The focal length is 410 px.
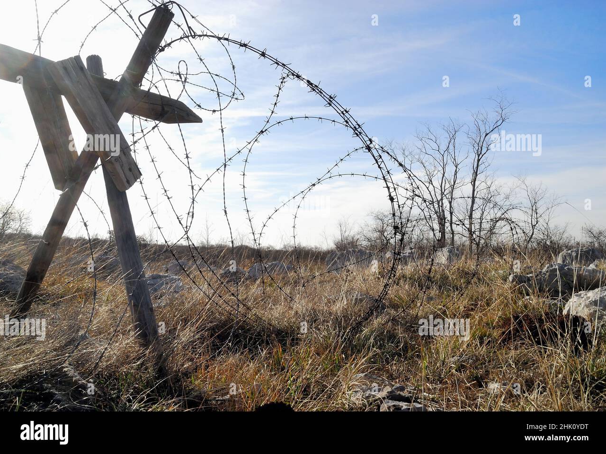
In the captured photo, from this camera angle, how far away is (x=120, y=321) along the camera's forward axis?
2997mm

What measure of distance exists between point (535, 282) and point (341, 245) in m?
9.01

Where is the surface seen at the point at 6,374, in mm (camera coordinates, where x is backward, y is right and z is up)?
(-2346, -1707, -854)

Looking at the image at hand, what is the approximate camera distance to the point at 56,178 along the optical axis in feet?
9.52

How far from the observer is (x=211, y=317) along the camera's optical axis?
417 centimetres

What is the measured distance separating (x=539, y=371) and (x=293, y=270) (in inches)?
195

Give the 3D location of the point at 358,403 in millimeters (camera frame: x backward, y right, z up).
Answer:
(-2666, 363, -1160)

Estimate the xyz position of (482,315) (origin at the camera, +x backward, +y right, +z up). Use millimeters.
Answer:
(-4352, 1925, -955)

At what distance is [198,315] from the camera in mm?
4086

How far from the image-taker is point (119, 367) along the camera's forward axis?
2776 mm

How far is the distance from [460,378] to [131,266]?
8.82ft

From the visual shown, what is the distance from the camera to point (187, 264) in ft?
25.0

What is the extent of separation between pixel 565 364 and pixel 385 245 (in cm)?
224

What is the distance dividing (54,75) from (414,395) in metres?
3.30

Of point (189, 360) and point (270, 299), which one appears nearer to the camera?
point (189, 360)

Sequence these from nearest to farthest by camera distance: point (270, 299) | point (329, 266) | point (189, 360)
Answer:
point (189, 360) < point (270, 299) < point (329, 266)

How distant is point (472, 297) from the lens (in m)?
4.95

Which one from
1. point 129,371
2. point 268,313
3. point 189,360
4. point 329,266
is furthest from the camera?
point 329,266

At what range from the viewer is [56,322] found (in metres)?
2.99

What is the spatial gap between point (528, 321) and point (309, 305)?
2.21 m

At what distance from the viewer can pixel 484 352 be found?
3523 mm

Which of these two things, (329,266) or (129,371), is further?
(329,266)

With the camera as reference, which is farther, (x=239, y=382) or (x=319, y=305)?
(x=319, y=305)
